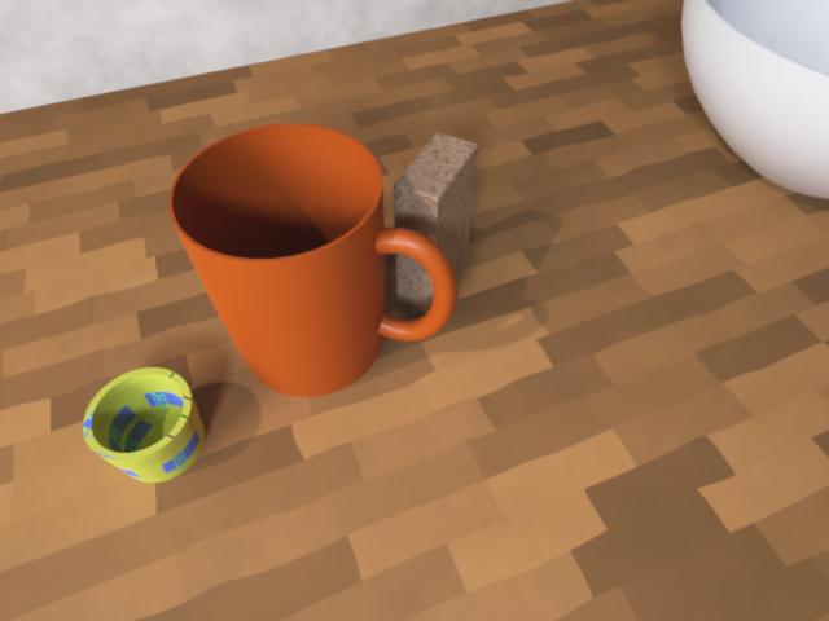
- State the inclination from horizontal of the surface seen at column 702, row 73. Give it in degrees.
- 68°
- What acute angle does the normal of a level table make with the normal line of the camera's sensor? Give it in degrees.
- 38°
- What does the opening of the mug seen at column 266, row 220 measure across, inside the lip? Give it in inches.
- 3.0 inches
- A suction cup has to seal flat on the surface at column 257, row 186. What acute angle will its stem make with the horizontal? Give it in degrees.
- 2°
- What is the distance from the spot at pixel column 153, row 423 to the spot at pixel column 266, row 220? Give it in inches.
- 4.2 inches
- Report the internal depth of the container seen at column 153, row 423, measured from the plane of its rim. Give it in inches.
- 1.0 inches
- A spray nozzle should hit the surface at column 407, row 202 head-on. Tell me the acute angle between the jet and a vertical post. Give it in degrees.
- 90°
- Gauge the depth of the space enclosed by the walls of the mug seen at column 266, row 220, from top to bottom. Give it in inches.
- 3.8 inches
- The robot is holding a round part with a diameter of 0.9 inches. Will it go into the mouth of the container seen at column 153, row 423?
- Yes
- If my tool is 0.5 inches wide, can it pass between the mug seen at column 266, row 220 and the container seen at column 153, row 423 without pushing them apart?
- Yes
